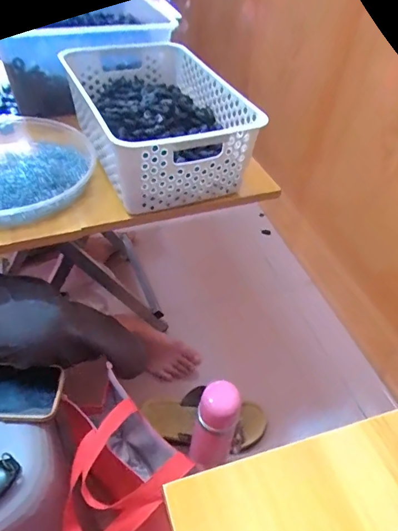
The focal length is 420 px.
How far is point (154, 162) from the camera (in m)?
0.54
